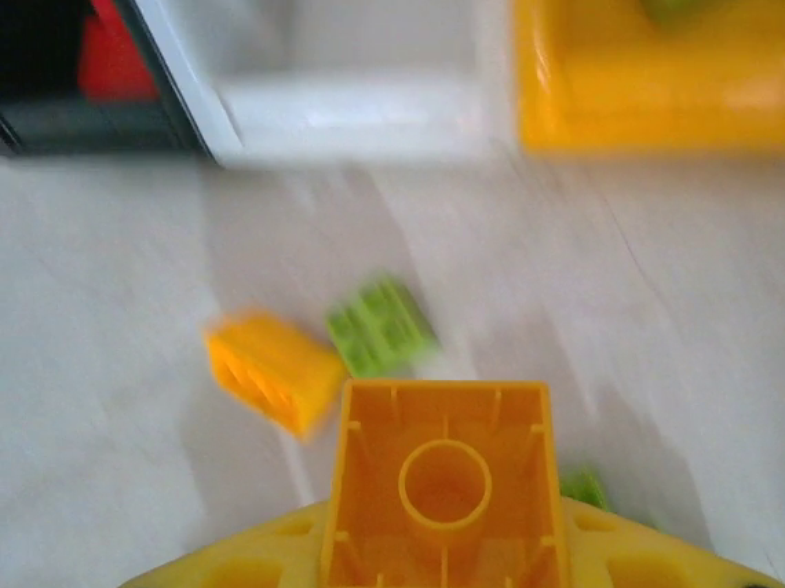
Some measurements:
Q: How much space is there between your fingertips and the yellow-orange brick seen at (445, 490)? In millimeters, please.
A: 11 millimeters
